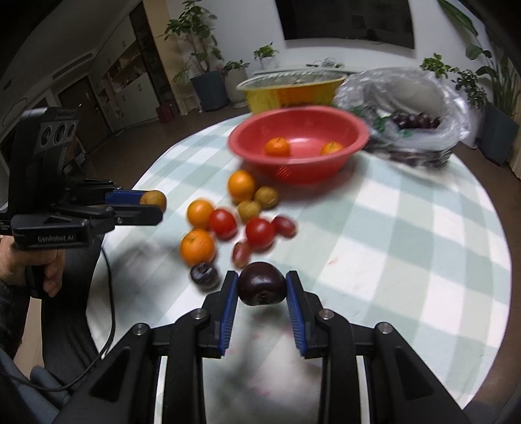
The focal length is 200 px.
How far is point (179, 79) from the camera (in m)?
2.06
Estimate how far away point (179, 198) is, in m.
0.29
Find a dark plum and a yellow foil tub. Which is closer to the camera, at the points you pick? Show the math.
Dark plum: pixel (261, 283), depth ≈ 10.7 cm
Yellow foil tub: pixel (293, 89), depth ≈ 28.3 cm
Comparison: 10.7 < 28.3
Closer: dark plum
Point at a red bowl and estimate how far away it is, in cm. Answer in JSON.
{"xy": [354, 130], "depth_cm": 23.7}
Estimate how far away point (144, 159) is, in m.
1.78
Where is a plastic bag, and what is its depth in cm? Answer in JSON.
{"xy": [406, 94], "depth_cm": 24.5}
